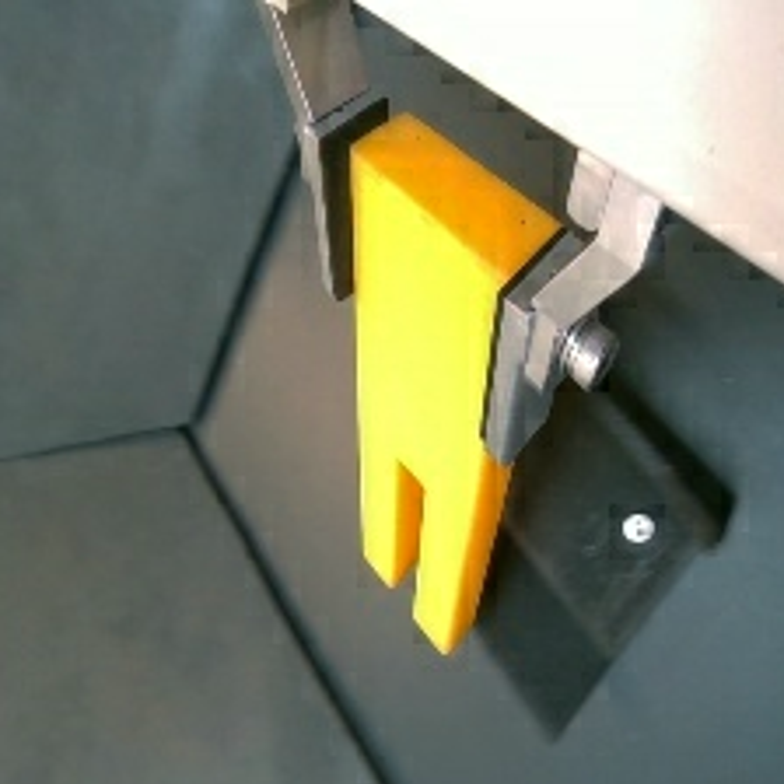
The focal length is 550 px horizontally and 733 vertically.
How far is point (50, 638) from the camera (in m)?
0.37
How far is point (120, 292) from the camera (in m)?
0.38
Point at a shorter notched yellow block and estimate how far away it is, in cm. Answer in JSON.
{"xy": [435, 236], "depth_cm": 12.5}
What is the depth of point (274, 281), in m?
0.37
